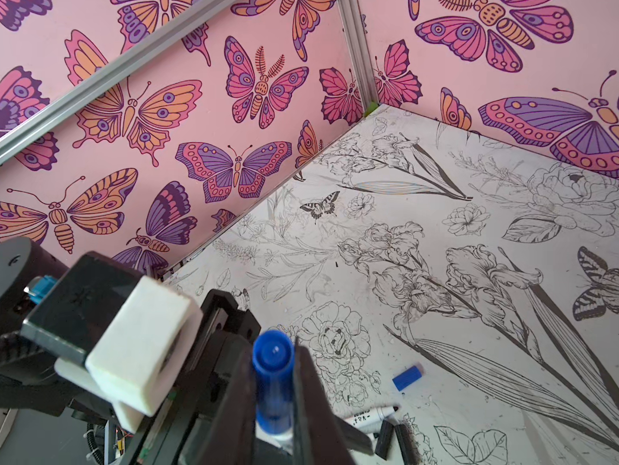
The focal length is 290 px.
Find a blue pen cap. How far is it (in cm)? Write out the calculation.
Position in the image: (272, 360)
Edges: (273, 330), (273, 434)
Apparent size = 434 − 330 = 104 px
Actual size ≈ 3.2 cm
Distance from the camera = focal length × actual size / apparent size = 290 × 3.2 / 104 = 8.9 cm
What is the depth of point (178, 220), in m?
0.734
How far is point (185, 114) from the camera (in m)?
0.633
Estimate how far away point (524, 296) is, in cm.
37.1
